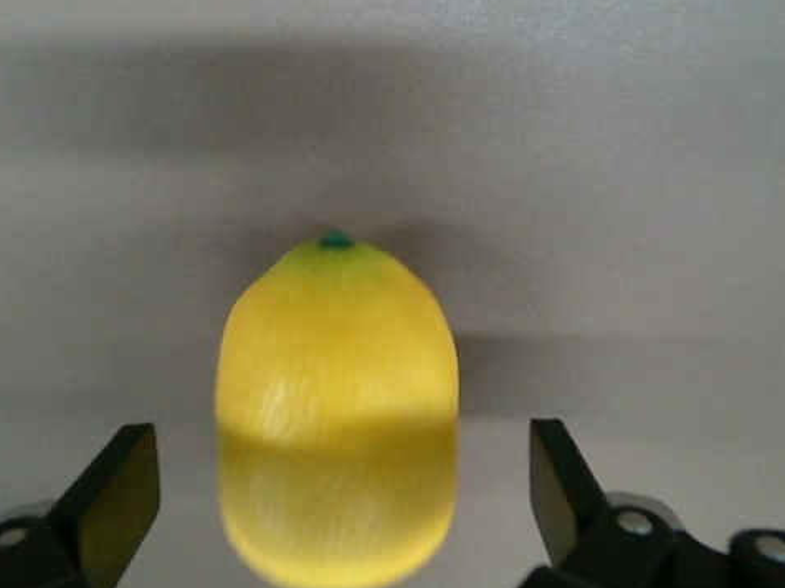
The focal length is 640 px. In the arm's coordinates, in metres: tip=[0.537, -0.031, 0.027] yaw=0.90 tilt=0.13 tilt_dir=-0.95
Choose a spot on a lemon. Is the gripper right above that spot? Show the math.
Lemon: pixel (337, 415)
Where the gripper would land: (343, 433)
Error right in the picture ≈ 0.002 m
Error up in the picture ≈ 0.023 m
Picture right, in the arm's axes = (cos(yaw), sin(yaw)) = (cos(0.90), sin(0.90)) = (0.622, 0.783)
Picture up, in the arm's axes = (-sin(yaw), cos(yaw)) = (-0.783, 0.622)
Move = error right × picture right + error up × picture up = 0.002 × (0.622, 0.783) + 0.023 × (-0.783, 0.622) = (-0.017, 0.016) m
Target = tip + move = (0.537, -0.031) + (-0.017, 0.016) = (0.520, -0.015) m
Distance to move = √((-0.017)² + 0.016²) = 0.023 m
Lined up (within 0.02 m)? 0.023 ≥ 0.02, so no
